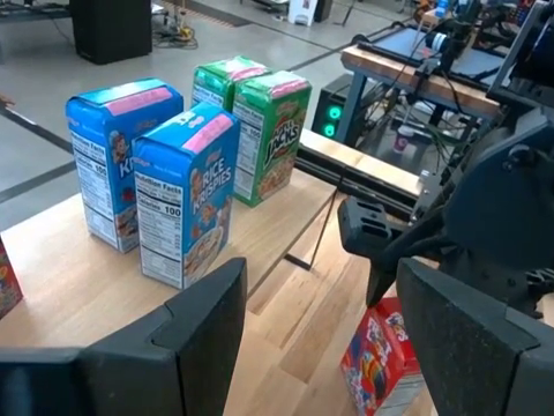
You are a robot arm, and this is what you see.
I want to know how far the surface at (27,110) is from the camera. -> Estimated at 2.38 metres.
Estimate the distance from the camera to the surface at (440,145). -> Roughly 2.51 metres.
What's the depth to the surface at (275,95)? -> 0.33 metres, roughly.
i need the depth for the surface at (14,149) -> Somewhere near 2.06 metres.
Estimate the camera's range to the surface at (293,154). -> Approximately 0.41 metres.
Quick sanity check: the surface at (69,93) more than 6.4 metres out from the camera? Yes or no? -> no
